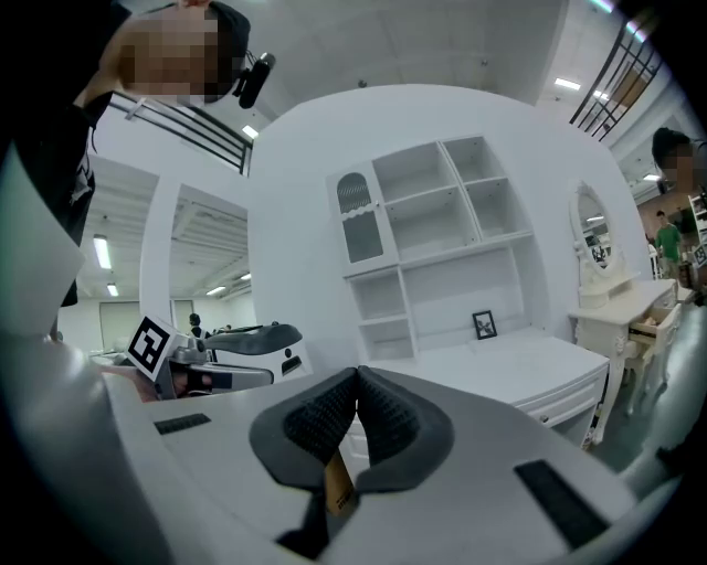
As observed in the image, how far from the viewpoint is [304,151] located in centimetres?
139.9

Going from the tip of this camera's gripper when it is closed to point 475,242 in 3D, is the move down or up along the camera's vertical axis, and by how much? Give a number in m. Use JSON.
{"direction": "up", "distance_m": 0.260}

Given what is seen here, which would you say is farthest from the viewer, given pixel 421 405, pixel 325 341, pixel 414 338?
pixel 325 341

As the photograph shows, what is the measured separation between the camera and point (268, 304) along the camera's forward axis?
145.8cm

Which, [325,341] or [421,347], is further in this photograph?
[325,341]

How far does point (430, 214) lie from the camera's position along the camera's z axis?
37.82 inches

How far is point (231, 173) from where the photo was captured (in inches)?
58.18

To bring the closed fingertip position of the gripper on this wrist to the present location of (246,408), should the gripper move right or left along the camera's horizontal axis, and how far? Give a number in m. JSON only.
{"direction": "left", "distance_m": 0.041}

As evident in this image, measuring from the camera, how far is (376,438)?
80 millimetres

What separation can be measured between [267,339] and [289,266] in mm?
743

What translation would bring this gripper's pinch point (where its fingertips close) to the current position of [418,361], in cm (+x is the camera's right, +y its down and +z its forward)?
(30.4, 32.7, 64.9)

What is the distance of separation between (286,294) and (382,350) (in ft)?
3.02

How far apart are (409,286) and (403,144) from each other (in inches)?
42.83

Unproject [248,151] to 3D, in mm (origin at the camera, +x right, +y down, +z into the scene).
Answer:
(-1719, -2084, 1913)

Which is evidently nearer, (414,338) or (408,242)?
(414,338)

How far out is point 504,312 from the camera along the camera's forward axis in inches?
31.68

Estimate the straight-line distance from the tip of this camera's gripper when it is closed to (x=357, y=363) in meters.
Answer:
1.13

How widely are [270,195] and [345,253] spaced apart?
1345 millimetres

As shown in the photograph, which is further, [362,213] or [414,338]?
[362,213]

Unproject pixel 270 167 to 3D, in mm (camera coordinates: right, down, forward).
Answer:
(-1036, -1389, 1595)

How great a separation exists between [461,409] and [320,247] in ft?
4.28

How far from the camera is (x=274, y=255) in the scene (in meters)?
1.46

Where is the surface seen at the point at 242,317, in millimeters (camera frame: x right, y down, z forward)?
(-3941, 1116, 4980)

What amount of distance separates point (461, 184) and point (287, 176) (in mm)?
1578

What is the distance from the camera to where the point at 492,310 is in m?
0.83

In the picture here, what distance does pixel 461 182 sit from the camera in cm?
69.2

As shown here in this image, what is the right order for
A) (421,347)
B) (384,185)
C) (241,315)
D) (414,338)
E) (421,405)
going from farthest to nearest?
(241,315) > (384,185) > (421,347) > (414,338) > (421,405)
